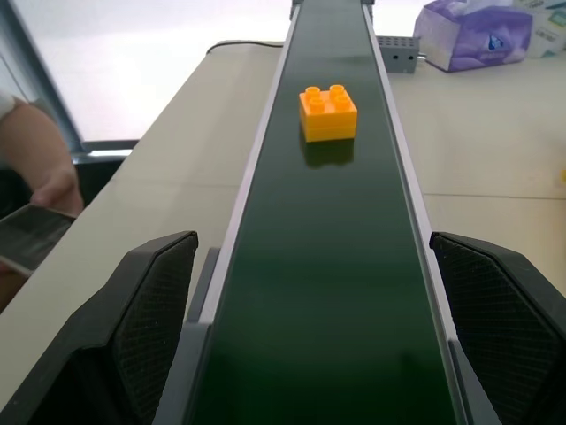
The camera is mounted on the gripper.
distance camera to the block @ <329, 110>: 20 centimetres
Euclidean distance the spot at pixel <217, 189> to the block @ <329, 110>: 14 centimetres
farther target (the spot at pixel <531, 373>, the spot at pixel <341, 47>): The spot at pixel <341, 47>
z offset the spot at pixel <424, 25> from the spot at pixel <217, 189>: 18 centimetres
